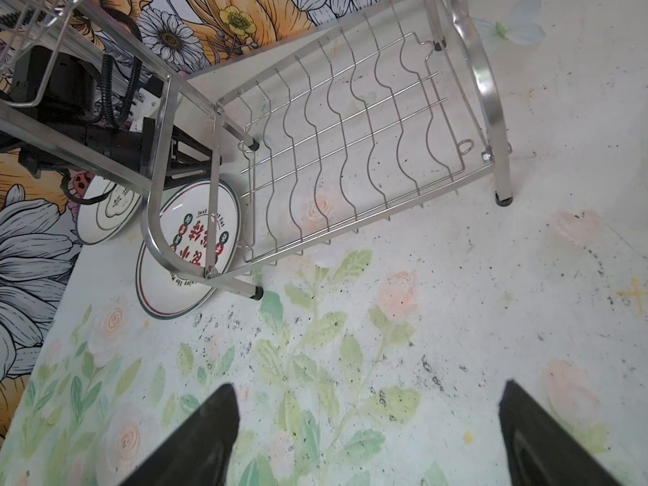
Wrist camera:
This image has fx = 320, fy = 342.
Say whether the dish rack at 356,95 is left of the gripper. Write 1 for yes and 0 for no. 1
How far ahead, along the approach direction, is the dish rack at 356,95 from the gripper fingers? 407 mm along the approach axis.
